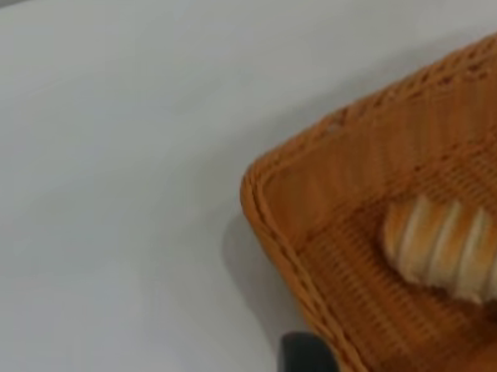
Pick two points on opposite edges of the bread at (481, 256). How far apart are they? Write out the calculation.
Real span ≈ 5.6 cm
Opposite edges: (471, 299), (492, 216)
Span in pixels = √((492 − 471)² + (299 − 216)²) = 86 px
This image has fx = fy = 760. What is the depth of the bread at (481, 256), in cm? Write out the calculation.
Depth = focal length × real span ÷ span in pixels = 760 × 5.6 ÷ 86 = 49.5 cm
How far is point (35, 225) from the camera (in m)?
0.571
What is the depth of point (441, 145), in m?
0.565
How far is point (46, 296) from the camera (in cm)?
54.5
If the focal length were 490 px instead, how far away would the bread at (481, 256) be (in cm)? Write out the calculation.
Depth = focal length × real span ÷ span in pixels = 490 × 5.6 ÷ 86 = 31.9 cm
